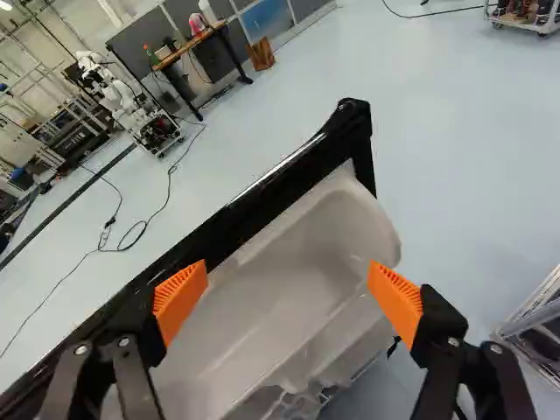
<question>Quick one: depth of the spot at (x=262, y=74) in metres? A rough figure will do.</question>
<answer>2.9</answer>
<question>does the spot at (x=66, y=202) exceed 7.2 m in distance from the camera</question>
<answer>Nope</answer>
<question>Give me the range from the camera to the spot at (x=268, y=128). I need it in metres. A rough figure will do.</question>
<answer>2.0</answer>
<question>How far does the spot at (x=115, y=241) lie from the point of view of this shot in metres? A rough figure will do.</question>
<answer>1.9</answer>
